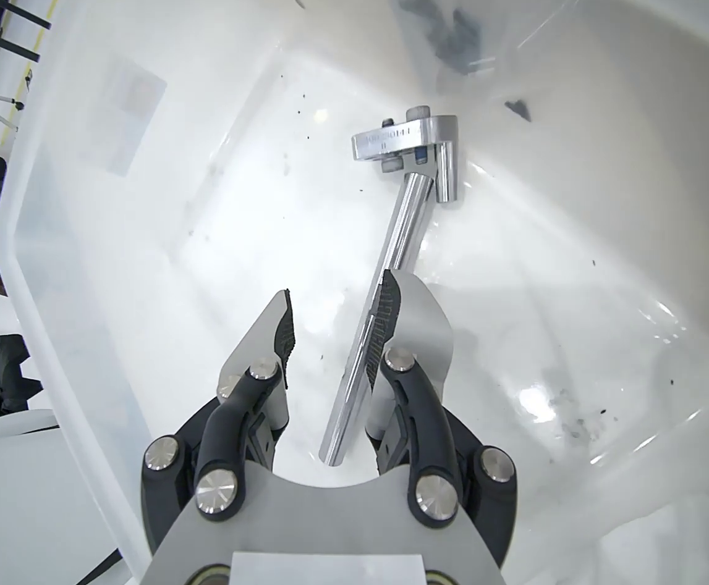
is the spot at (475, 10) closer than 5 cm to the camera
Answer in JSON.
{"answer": false}

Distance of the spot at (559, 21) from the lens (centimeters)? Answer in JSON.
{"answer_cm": 11.5}

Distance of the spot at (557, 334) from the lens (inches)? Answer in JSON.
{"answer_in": 4.9}

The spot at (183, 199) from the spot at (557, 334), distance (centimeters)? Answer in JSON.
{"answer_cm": 25.3}

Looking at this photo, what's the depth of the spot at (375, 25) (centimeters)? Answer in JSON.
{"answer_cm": 14.8}

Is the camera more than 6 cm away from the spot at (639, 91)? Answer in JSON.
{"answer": true}

